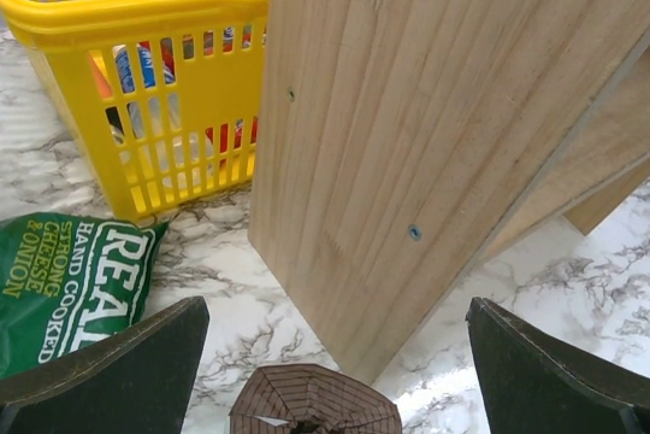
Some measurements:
(1) Does reaching the snack bag located at 57,281 mean moving the hand left or right?
Solution: left
(2) depth from camera for the yellow basket located at 172,141
(in inches) Just the number.
Solution: 15.7
(3) Which way is the yellow basket located at 172,141, left or right of the gripper jaws?
Solution: left
